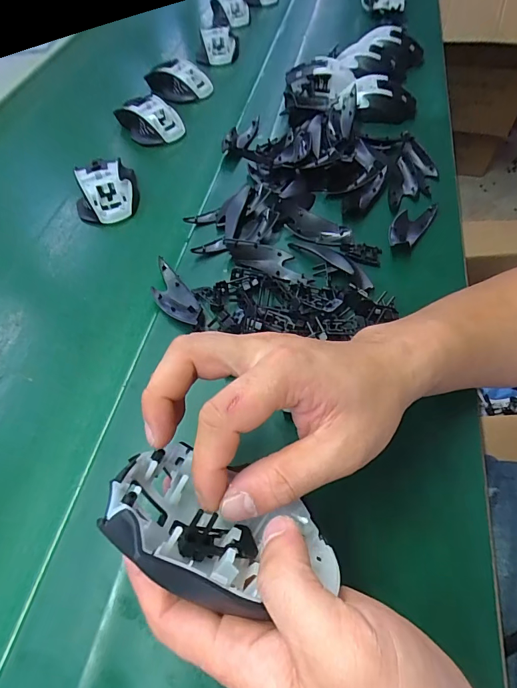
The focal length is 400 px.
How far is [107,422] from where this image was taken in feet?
1.11

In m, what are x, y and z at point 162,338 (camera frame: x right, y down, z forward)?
(-0.089, -0.005, 0.368)

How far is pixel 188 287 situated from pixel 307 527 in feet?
0.86

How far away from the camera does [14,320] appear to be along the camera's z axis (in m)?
0.40

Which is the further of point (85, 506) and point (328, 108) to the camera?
point (328, 108)

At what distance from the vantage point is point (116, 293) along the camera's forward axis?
1.367ft

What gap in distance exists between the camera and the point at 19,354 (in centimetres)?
37.4

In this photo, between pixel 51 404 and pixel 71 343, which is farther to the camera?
pixel 71 343

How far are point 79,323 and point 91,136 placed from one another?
1040mm

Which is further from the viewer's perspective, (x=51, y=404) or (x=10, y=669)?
(x=51, y=404)

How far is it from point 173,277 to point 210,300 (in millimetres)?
54

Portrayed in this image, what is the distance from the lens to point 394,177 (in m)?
0.48

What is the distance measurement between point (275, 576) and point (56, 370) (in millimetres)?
289

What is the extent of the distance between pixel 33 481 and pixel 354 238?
0.37 m

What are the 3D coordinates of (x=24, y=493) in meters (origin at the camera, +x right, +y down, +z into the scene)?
(-0.180, 0.115, 0.307)

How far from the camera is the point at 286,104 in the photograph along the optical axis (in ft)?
1.83

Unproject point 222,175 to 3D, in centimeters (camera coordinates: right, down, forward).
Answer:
(-4.4, -21.0, 49.8)

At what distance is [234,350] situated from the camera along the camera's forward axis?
0.698ft

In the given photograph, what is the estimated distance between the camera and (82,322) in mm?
399

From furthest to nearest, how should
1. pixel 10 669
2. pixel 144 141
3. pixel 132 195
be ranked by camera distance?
1. pixel 144 141
2. pixel 132 195
3. pixel 10 669

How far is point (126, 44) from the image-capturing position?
0.97 meters

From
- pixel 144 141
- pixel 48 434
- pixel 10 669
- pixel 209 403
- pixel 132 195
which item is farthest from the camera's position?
pixel 144 141

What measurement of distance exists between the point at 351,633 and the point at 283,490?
0.06 meters
